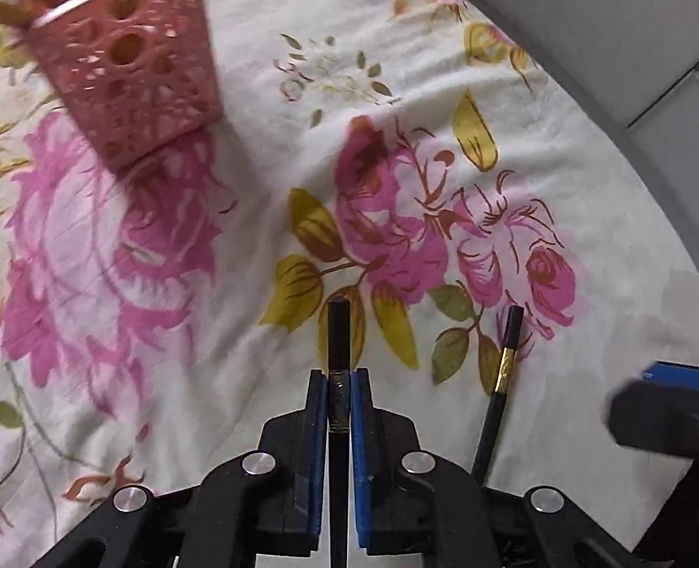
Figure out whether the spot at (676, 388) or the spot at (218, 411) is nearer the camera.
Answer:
spot at (676, 388)
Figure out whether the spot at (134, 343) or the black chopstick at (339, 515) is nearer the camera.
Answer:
black chopstick at (339, 515)
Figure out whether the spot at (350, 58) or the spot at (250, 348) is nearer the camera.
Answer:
spot at (250, 348)
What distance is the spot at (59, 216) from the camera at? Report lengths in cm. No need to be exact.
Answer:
16
